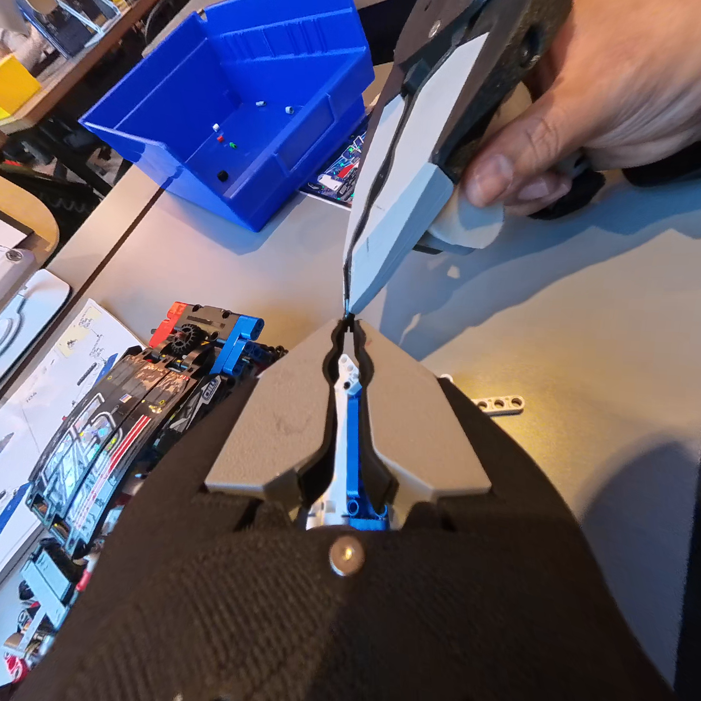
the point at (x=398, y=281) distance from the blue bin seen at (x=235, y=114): 44.6 cm
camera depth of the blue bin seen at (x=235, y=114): 45.2 cm
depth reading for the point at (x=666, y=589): 11.1 cm
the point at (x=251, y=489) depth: 6.4 cm
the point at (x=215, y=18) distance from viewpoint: 36.5 cm
